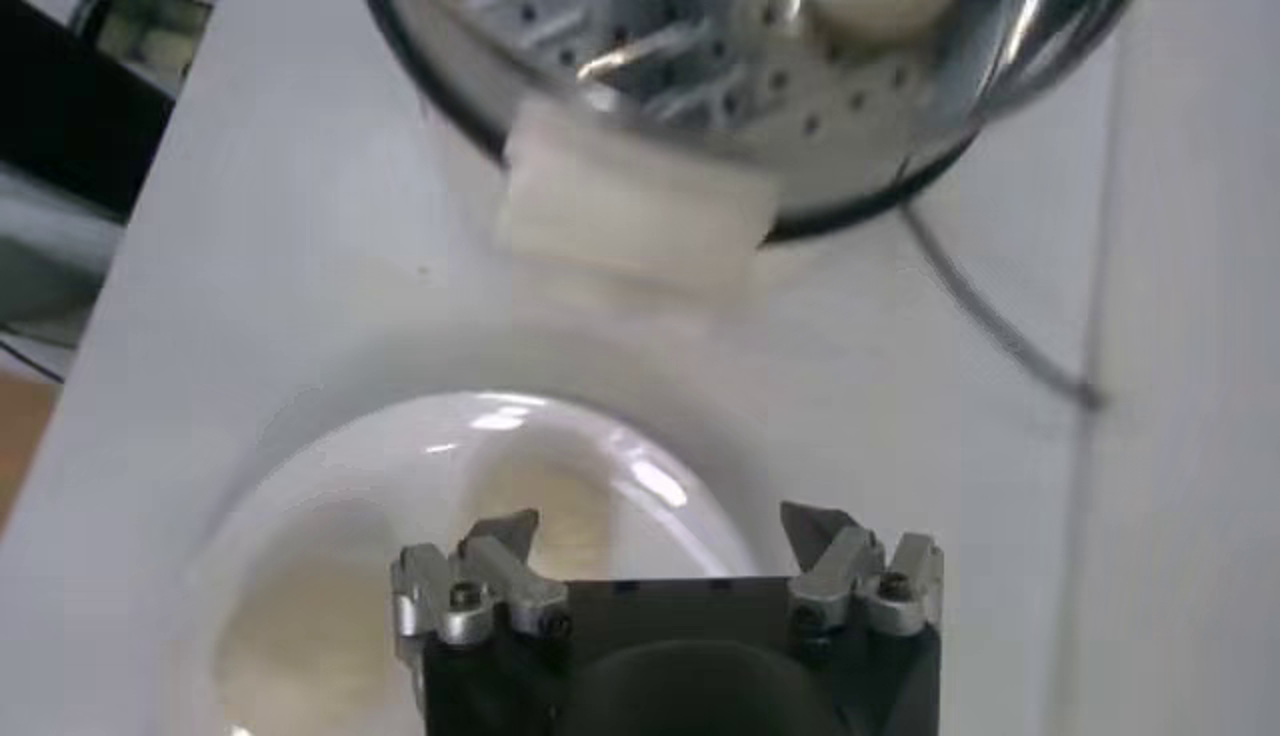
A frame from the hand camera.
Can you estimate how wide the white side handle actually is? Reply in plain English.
It's about 1.6 inches across.
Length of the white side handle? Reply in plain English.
3.1 inches.
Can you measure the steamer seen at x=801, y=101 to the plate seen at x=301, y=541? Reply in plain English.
12.5 inches
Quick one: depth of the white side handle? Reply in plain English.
Depth: 7.9 inches.
